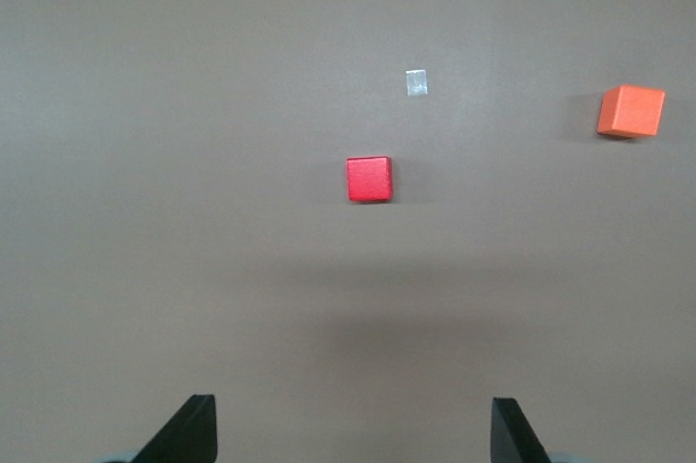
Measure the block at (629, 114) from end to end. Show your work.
Actual span ≈ 5.3 cm
Edge pixels: (627, 136), (634, 86)
Apparent span = sqrt((634 - 627)^2 + (136 - 86)^2) = 50 px
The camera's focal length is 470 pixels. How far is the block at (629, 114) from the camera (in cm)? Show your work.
Depth = focal length * actual span / apparent span = 470 * 5.3 / 50 = 49.8 cm
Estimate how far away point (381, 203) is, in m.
0.59
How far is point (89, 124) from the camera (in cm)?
59.9
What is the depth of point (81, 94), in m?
0.59
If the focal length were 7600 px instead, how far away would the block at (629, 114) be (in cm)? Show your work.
Depth = focal length * actual span / apparent span = 7600 * 5.3 / 50 = 805.6 cm
